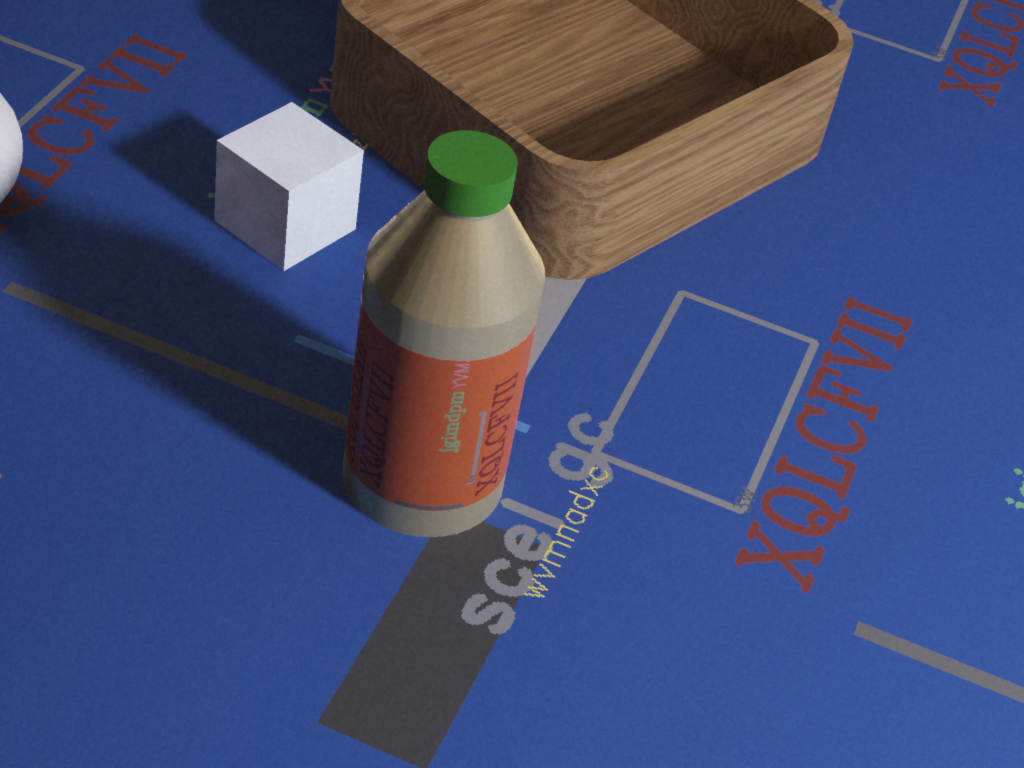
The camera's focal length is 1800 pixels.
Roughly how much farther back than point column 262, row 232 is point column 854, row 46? approximately 19.7 cm
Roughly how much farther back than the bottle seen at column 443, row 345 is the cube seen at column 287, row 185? approximately 13.8 cm
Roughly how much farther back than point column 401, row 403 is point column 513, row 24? approximately 29.9 cm
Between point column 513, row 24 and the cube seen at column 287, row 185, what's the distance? approximately 23.2 cm
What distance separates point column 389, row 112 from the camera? approximately 82.7 cm
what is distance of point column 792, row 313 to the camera approximately 80.7 cm
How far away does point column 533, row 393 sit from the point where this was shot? approximately 74.7 cm
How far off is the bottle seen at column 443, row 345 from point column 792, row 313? approximately 24.4 cm
